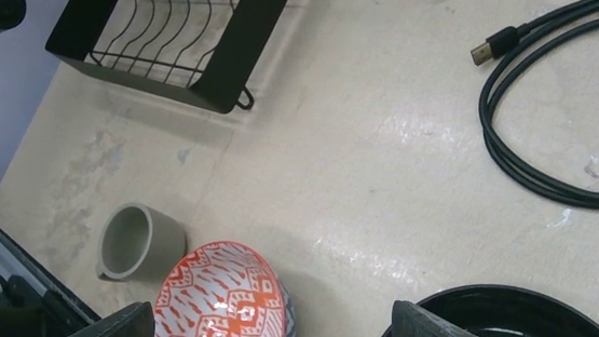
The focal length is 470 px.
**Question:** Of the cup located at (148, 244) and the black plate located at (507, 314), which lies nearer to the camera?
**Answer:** Going with the black plate.

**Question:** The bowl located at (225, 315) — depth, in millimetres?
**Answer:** The bowl located at (225, 315) sits about 368 millimetres away.

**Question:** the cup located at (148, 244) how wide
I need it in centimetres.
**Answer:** 7.6 centimetres or so.

